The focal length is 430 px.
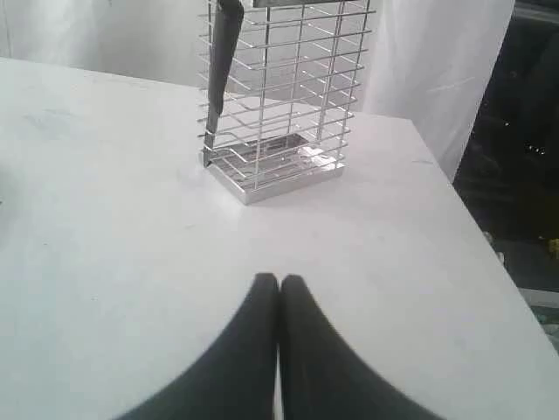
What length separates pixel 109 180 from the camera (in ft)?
1.532

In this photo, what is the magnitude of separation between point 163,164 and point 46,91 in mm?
276

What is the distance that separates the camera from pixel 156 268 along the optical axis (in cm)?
36.5

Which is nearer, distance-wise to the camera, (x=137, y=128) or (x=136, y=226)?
(x=136, y=226)

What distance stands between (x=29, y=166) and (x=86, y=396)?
0.297m

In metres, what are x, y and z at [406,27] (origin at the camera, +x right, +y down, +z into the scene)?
(0.211, -0.267, 0.715)

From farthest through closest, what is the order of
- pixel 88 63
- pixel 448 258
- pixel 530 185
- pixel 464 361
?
pixel 530 185 → pixel 88 63 → pixel 448 258 → pixel 464 361

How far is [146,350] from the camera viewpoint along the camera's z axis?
0.296 metres

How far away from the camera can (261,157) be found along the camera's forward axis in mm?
546

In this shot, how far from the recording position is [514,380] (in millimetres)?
314

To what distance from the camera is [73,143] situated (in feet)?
1.722

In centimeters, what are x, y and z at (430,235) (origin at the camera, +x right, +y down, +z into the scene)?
(16.1, 4.9, 45.8)

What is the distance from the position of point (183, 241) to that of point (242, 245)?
0.054 m

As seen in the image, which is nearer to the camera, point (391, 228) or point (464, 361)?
point (464, 361)

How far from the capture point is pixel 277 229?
1.418 ft

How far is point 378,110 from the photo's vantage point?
794 millimetres

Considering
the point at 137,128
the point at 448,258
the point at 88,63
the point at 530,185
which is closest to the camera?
the point at 448,258

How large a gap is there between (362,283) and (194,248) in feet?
0.506

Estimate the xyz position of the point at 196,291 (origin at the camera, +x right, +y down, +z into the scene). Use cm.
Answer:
(-6.6, 8.2, 34.8)

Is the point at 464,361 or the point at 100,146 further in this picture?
the point at 100,146

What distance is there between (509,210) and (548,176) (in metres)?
0.315

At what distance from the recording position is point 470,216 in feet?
1.642

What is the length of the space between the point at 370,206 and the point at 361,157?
12.3cm
